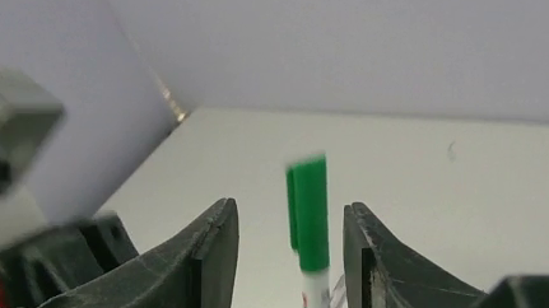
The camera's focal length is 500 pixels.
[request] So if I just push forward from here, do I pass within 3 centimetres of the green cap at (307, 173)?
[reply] yep
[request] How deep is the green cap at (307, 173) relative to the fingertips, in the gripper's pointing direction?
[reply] about 2.3 centimetres
